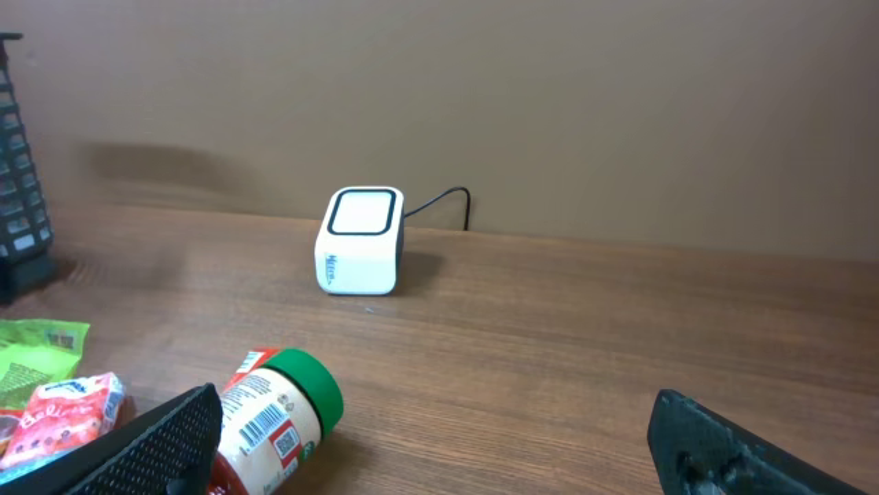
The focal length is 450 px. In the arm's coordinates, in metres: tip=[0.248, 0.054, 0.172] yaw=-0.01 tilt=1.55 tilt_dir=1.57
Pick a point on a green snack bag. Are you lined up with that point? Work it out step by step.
Green snack bag: at (41, 343)
Going straight down, the gripper lands: below the picture
Gap right in the picture ≈ -0.336 m
Gap up in the picture ≈ 0.226 m
Picture right, in the arm's axes = (cos(yaw), sin(yaw)) = (cos(-0.01), sin(-0.01)) = (1.000, -0.010)
Picture up, in the arm's axes = (-sin(yaw), cos(yaw)) = (0.010, 1.000)
Move = gap right × picture right + gap up × picture up = -0.336 × (1.000, -0.010) + 0.226 × (0.010, 1.000) = (-0.334, 0.229) m
Target = tip + move = (0.248, 0.054) + (-0.334, 0.229) = (-0.086, 0.283) m
Distance to move = √((-0.334)² + 0.229²) = 0.405 m
Lined up (within 0.02 m)? 0.405 ≥ 0.02, so no
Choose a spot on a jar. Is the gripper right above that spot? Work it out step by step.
Jar: at (282, 404)
Going straight down, the gripper lands: below the picture
Gap right in the picture ≈ -0.095 m
Gap up in the picture ≈ 0.128 m
Picture right, in the arm's axes = (cos(yaw), sin(yaw)) = (cos(-0.01), sin(-0.01)) = (1.000, -0.010)
Picture up, in the arm's axes = (-sin(yaw), cos(yaw)) = (0.010, 1.000)
Move = gap right × picture right + gap up × picture up = -0.095 × (1.000, -0.010) + 0.128 × (0.010, 1.000) = (-0.094, 0.129) m
Target = tip + move = (0.248, 0.054) + (-0.094, 0.129) = (0.154, 0.183) m
Distance to move = √((-0.094)² + 0.129²) = 0.160 m
Lined up (within 0.02 m)? 0.160 ≥ 0.02, so no
